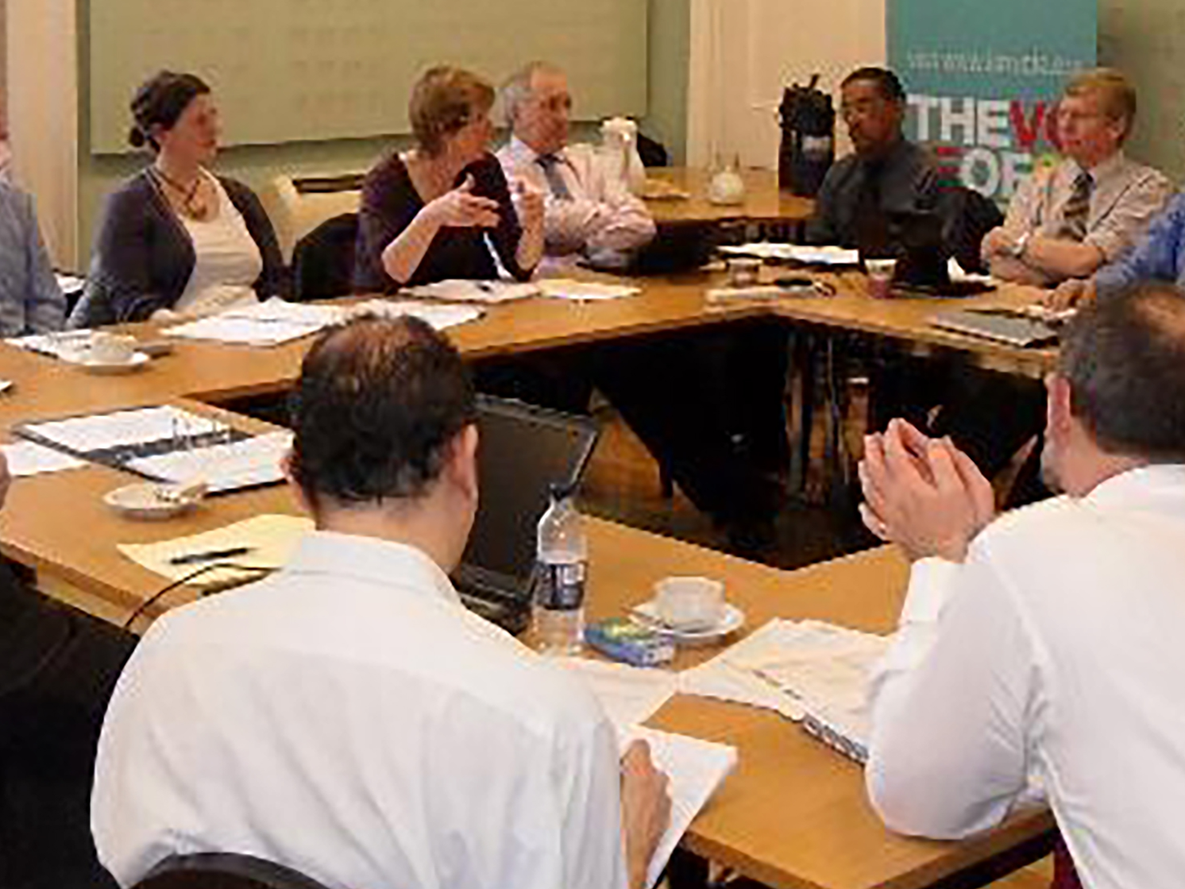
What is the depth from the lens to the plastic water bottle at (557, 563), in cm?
274.2
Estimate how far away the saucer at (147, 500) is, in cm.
329.9
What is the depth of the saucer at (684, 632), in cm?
273.0
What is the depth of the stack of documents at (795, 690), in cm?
256.6
